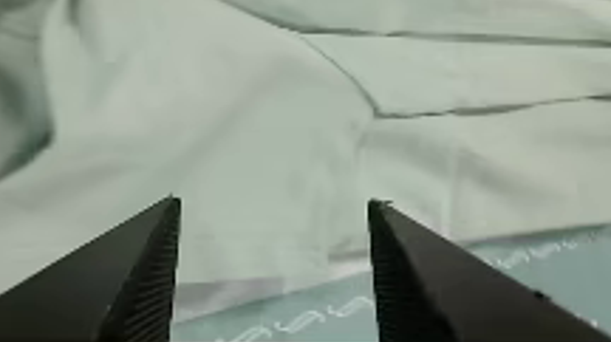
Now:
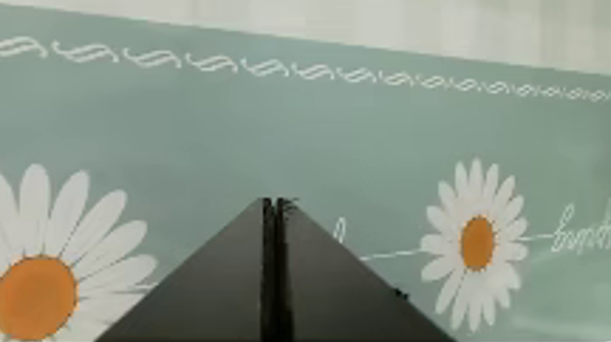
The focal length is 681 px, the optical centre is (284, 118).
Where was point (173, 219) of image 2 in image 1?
out of view
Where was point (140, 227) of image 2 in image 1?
out of view
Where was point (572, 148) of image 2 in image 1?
out of view
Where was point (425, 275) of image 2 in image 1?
out of view
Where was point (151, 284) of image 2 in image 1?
out of view
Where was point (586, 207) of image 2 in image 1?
out of view
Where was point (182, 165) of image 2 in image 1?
out of view
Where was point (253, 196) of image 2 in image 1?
out of view
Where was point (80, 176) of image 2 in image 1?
out of view
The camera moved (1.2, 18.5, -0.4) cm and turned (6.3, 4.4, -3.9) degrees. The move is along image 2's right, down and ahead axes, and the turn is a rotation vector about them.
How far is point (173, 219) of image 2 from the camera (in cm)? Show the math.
Same point in image 1: out of view, so can't triangulate
Estimated depth ≈ 34.8 cm
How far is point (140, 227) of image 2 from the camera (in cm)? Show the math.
Same point in image 1: out of view, so can't triangulate
Estimated depth ≈ 33.7 cm
